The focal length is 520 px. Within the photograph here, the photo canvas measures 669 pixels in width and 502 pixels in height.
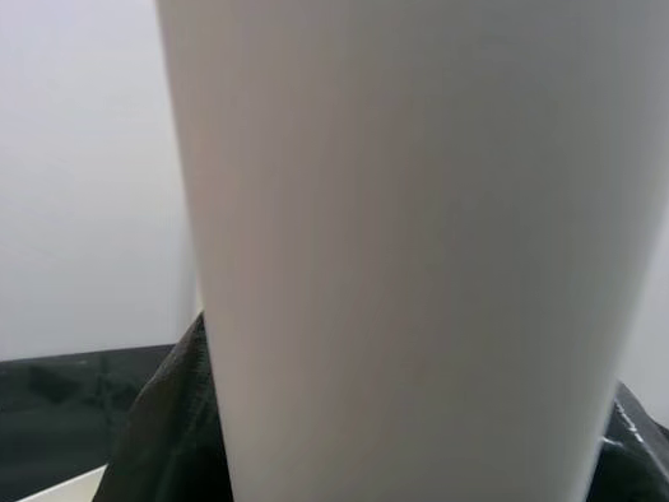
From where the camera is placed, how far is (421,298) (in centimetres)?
5.4

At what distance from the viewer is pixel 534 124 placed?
1.90 inches

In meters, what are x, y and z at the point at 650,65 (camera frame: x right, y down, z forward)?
(0.030, -0.018, 0.049)

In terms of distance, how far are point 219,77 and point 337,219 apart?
0.019m

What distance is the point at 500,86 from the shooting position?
4.7cm

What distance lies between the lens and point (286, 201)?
52 mm

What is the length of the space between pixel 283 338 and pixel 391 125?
2.6 centimetres

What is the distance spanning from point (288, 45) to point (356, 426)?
0.136 ft

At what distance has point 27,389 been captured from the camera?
0.480 m

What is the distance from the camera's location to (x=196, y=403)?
0.064m

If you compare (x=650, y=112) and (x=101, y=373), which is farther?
(x=101, y=373)

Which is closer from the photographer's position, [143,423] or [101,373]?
[143,423]

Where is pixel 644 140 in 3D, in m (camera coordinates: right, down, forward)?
(0.031, -0.011, 0.052)

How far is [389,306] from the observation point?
5.4 cm

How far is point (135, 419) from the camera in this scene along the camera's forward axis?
0.063m

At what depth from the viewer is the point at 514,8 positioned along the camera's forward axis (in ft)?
0.148

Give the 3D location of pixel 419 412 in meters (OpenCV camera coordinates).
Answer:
(0.010, 0.018, 0.058)

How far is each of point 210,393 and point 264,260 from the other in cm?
2.1

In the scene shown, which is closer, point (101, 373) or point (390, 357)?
point (390, 357)
